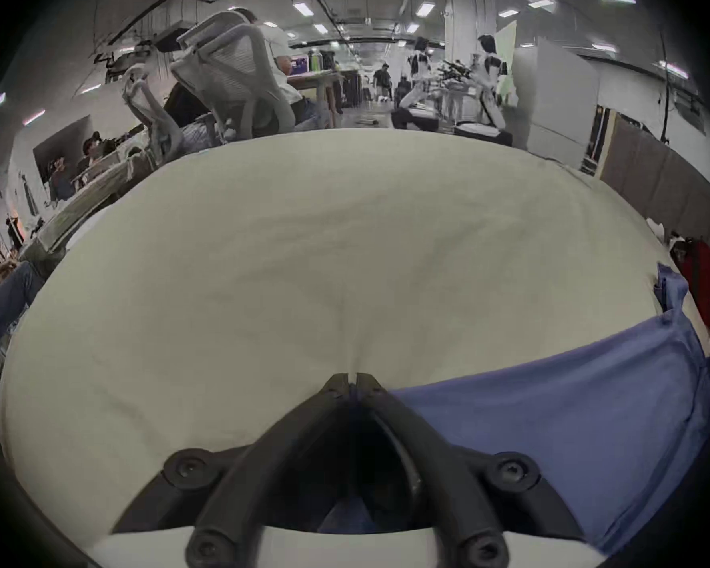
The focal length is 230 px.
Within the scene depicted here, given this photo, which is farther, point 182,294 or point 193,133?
point 193,133

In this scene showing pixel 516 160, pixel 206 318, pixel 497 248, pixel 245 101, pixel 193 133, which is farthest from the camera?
pixel 193 133

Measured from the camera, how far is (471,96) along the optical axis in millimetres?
2147

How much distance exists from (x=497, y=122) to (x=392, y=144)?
8.722ft

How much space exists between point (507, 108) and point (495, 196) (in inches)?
141.80

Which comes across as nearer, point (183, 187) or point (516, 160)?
point (183, 187)

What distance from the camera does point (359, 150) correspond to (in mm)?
431

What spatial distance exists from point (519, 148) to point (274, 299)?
3.409 m

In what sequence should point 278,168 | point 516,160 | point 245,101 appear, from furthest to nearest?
point 245,101 > point 516,160 > point 278,168

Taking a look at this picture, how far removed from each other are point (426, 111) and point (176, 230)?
3624 mm

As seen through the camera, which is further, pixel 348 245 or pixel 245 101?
pixel 245 101

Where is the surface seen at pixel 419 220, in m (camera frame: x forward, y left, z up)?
(0.233, -0.070, 0.068)

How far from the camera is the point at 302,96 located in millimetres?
838

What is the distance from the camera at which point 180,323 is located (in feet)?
0.494

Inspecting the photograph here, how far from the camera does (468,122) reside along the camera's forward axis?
2.093 m

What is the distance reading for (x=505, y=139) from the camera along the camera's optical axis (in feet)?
6.261

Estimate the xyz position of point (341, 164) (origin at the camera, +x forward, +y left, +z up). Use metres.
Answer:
(0.366, 0.023, 0.211)

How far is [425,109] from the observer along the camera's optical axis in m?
2.637

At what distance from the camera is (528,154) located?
0.579 meters

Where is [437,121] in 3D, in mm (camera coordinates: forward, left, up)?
(2592, -1199, 2321)

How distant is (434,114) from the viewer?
2.589 m

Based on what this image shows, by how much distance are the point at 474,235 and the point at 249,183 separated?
0.350 meters

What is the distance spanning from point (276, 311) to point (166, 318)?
4.25 inches
